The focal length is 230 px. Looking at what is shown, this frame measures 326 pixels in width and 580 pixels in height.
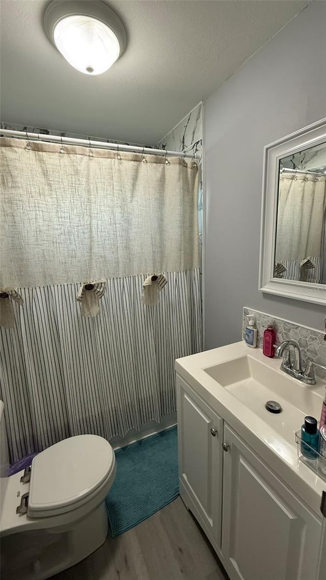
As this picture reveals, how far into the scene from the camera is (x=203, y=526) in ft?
3.81

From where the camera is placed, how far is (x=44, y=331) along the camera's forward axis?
55.5 inches

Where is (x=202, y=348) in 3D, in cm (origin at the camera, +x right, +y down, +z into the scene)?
(32, 48, 193)

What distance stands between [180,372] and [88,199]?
1.10 metres

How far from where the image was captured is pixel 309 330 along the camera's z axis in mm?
1058

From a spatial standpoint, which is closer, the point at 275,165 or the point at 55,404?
the point at 275,165

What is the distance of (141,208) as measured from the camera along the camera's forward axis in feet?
4.95

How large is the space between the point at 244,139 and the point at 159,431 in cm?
214

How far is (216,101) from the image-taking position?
1450mm

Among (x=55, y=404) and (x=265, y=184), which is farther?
(x=55, y=404)

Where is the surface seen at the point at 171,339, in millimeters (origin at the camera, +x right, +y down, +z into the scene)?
(68, 379, 1791)

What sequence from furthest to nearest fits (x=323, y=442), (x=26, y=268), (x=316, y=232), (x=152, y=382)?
(x=152, y=382) > (x=26, y=268) > (x=316, y=232) > (x=323, y=442)

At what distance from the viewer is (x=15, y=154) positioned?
1.19m

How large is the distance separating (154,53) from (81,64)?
14.2 inches

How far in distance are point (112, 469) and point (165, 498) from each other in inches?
20.3

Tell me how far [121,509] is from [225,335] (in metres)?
1.20

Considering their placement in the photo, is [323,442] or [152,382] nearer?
[323,442]

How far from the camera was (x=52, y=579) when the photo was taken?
107 centimetres

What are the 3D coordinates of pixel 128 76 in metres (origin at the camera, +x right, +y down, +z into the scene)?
(-0.19, -1.16, 1.28)

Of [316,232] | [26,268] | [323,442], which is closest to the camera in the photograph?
[323,442]

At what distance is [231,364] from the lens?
1.21 m

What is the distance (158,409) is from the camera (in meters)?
1.84

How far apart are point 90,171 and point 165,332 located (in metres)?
1.17
